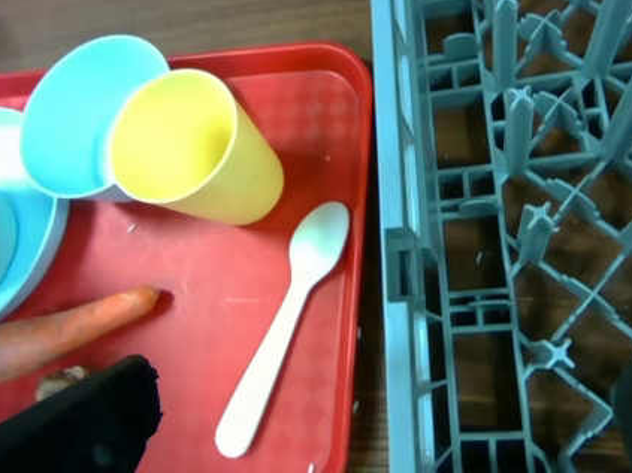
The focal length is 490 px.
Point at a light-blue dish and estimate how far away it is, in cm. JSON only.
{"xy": [93, 79], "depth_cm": 35.0}
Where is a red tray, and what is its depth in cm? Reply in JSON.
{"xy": [298, 84], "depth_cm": 34.6}
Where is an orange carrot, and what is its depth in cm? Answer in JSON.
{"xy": [12, 348], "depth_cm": 29.6}
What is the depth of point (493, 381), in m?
0.26
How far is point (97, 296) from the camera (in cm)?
32.9
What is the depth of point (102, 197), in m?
0.32
